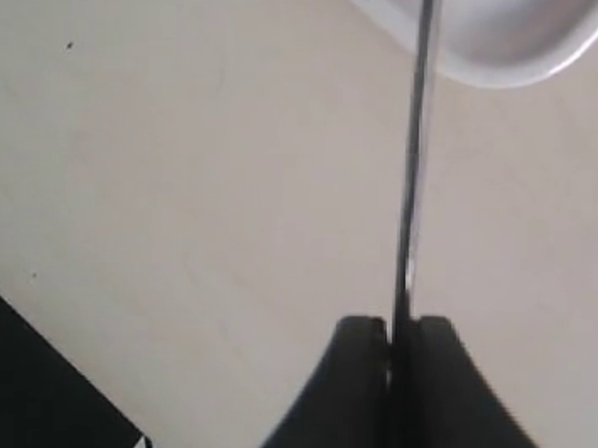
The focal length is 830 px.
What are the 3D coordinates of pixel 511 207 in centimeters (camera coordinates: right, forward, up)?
(6.3, 24.4, 0.5)

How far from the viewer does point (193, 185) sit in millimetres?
269

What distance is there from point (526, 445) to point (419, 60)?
15.9cm

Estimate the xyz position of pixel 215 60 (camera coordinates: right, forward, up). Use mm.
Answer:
(-25, 250, 49)

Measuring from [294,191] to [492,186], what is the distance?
2.41 inches

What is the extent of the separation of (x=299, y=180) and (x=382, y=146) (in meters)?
0.029

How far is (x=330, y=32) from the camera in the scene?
23.7 cm

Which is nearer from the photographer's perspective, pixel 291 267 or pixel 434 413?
pixel 434 413

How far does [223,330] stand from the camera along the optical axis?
11.32 inches

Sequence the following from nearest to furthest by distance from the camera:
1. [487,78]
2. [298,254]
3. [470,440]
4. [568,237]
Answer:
[470,440] → [487,78] → [568,237] → [298,254]

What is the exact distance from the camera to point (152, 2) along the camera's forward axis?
24.7cm

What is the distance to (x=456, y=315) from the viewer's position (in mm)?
263

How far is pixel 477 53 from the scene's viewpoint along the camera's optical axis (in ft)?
0.735

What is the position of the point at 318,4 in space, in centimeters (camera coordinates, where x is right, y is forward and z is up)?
(0.5, 23.4, 6.3)

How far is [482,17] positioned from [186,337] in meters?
0.147

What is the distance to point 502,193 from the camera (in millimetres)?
243

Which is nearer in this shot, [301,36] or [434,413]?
[434,413]

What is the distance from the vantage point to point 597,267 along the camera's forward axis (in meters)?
0.245

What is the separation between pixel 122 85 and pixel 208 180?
0.128ft

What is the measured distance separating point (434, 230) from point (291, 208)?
0.149ft

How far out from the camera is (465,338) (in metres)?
0.266

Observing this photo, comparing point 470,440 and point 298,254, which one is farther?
point 298,254

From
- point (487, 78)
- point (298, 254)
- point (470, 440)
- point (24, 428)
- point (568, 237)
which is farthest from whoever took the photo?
point (24, 428)
